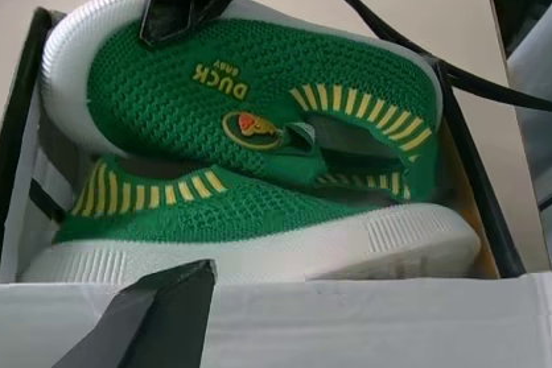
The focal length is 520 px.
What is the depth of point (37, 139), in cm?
18.7
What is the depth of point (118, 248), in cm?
16.6
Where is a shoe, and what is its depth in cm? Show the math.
Location: (131, 226)
Opposite edges: (66, 218), (472, 230)
Span in pixels = √((472 − 66)² + (230 − 218)²) = 406 px
Physical span ≈ 14.6 cm
Depth = focal length × physical span / span in pixels = 520 × 14.6 / 406 = 18.7 cm
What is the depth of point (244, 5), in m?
0.199
